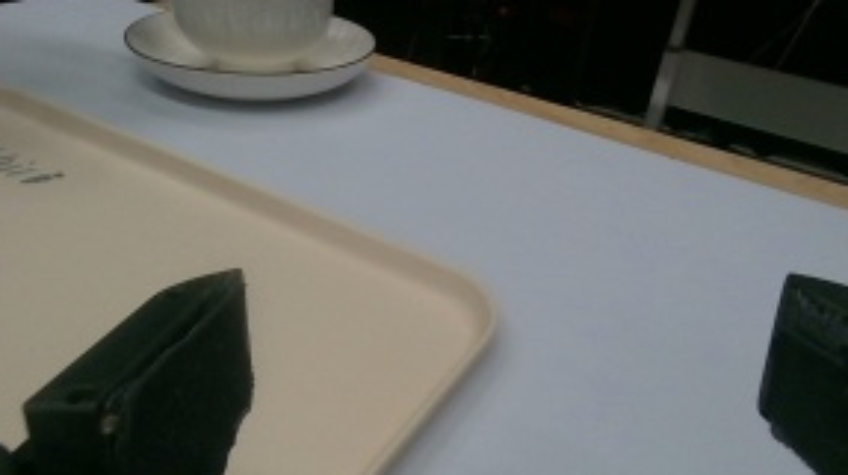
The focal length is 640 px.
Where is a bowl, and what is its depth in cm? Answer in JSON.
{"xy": [252, 10], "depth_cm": 41.5}
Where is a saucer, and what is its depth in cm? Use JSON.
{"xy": [214, 78], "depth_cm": 41.9}
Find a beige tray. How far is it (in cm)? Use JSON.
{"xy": [10, 222], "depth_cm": 30.0}
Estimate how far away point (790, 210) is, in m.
0.398
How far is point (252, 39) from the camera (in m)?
0.429
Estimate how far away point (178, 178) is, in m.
0.343
